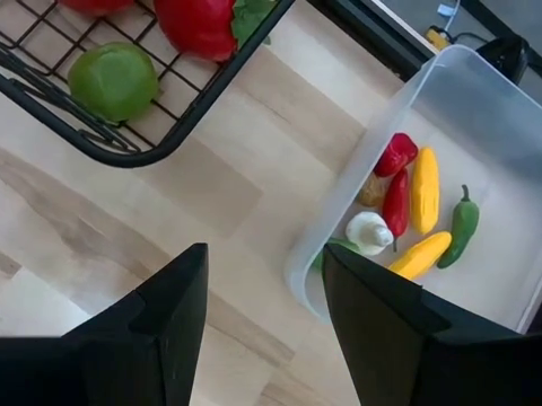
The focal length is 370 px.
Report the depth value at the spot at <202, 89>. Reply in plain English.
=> The range from the camera to the spot at <202, 89> is 25.1 centimeters.
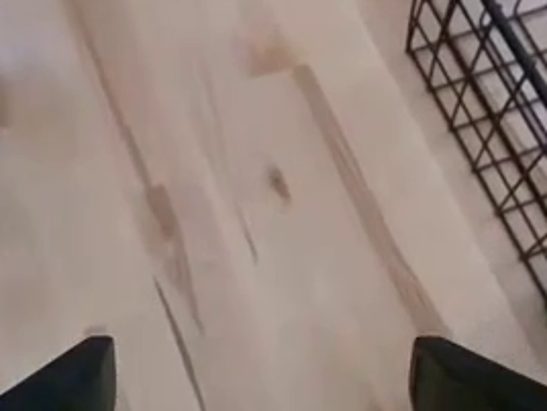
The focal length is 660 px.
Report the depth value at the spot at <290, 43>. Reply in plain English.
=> The range from the camera to the spot at <290, 43> is 41.8 centimeters.
